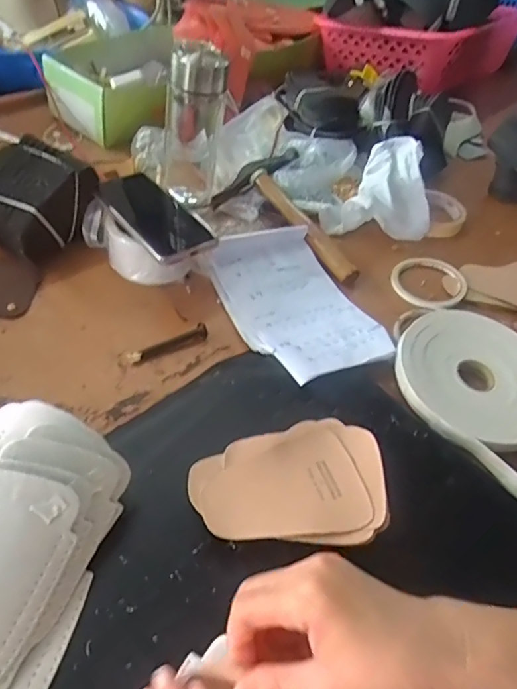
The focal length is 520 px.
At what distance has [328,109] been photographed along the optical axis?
794 millimetres

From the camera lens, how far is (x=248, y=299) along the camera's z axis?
58.7 cm

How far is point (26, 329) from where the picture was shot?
53.2 cm

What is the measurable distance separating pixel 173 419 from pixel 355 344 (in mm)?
209

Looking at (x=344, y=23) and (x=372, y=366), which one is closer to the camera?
(x=372, y=366)

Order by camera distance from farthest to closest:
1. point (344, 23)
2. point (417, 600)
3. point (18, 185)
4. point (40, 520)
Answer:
point (344, 23), point (18, 185), point (40, 520), point (417, 600)

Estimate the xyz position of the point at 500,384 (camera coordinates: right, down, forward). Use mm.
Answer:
(247, 41, 530)

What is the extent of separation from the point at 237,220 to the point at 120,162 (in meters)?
0.263

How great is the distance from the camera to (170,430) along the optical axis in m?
0.449

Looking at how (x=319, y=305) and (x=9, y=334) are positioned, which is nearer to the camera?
(x=9, y=334)

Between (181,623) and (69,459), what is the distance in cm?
13.5

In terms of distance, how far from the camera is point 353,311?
0.596m

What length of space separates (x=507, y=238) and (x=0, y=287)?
66.2 centimetres

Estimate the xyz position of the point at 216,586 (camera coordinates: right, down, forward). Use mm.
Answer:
(-30, 171, 368)

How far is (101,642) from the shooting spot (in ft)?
1.101

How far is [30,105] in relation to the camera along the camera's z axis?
2.897 feet

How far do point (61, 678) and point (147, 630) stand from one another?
0.056 m

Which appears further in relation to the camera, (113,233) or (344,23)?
(344,23)

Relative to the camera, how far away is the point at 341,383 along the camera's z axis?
1.631 feet

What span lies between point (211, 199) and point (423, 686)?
1.995 ft

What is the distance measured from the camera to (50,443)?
0.366m

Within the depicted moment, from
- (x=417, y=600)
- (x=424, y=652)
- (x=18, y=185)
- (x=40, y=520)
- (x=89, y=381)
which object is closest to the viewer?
(x=424, y=652)

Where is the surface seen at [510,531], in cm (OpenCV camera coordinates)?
(20.6, 15.3, 42.5)
